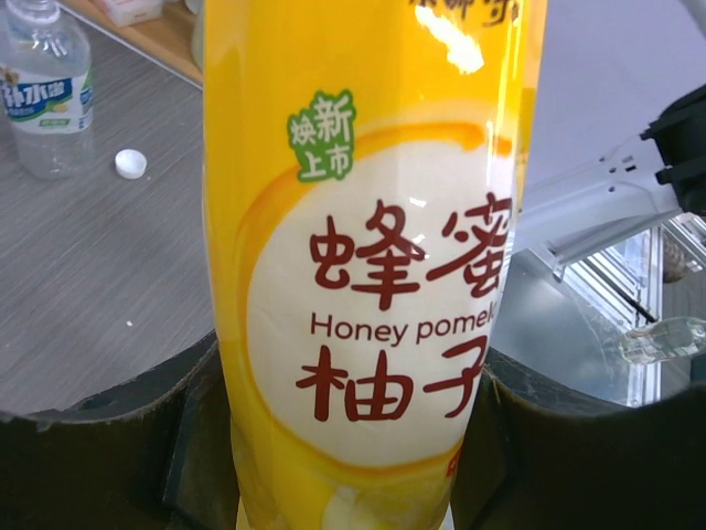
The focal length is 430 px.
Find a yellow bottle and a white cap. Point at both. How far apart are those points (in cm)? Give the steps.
Yellow bottle: pixel (364, 118), depth ≈ 6.4 cm
White cap: pixel (130, 162), depth ≈ 48.0 cm
Gap in the image plane ≈ 26.8 cm
Depth gap = 48.0 − 6.4 = 41.6 cm
Distance = √(gap in the image plane² + depth gap²) = √(26.8² + 41.6²) = 49.5 cm
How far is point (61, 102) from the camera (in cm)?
35.6
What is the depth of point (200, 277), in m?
0.479
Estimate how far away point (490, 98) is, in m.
0.066
